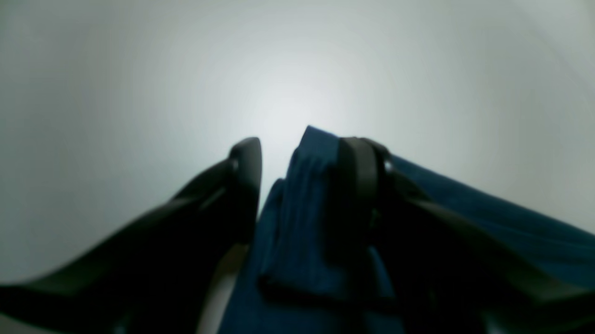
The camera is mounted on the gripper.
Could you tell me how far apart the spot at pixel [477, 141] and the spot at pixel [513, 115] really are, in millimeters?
Roughly 41 millimeters.
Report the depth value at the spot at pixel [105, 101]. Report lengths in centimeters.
Roughly 14.1 centimeters from the viewpoint.
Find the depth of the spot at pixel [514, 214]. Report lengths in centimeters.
That's 15.1 centimeters.
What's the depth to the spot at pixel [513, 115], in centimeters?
Depth: 17.6 centimeters.
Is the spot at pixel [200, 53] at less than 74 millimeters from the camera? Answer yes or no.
No.
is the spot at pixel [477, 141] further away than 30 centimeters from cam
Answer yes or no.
No.
